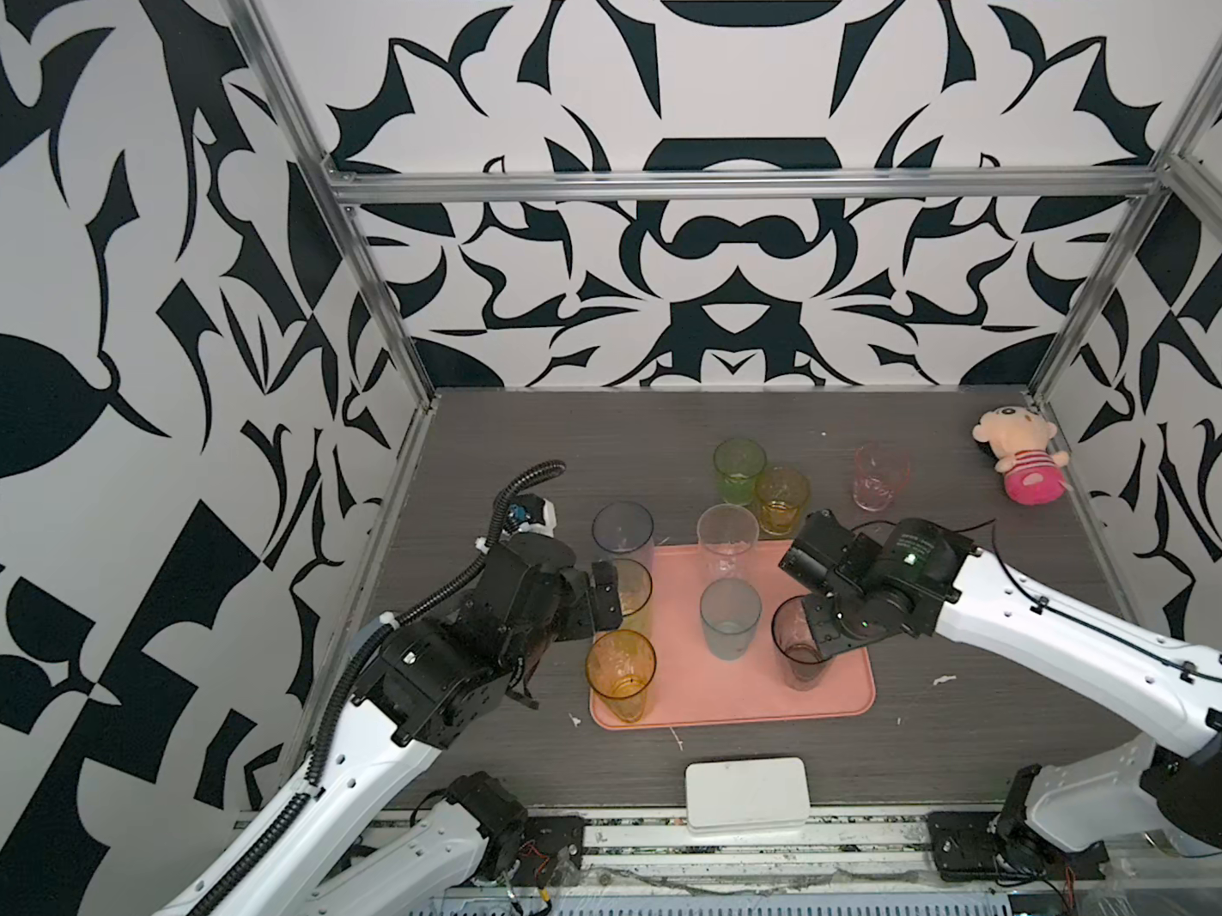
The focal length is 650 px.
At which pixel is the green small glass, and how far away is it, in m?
(739, 466), 1.089 m
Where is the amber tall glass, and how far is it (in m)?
(628, 658), 0.791 m
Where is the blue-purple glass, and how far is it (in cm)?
(622, 528), 88.0 cm
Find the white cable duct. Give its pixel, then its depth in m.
(801, 914), 0.718 m
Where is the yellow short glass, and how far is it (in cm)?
(781, 491), 104.1 cm
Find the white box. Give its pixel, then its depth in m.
(754, 794), 0.752 m
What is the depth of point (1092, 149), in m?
0.94
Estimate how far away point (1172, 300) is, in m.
0.95
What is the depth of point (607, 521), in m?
0.89
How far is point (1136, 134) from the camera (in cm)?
92.8
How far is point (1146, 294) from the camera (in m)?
1.01
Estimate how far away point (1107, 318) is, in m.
1.11
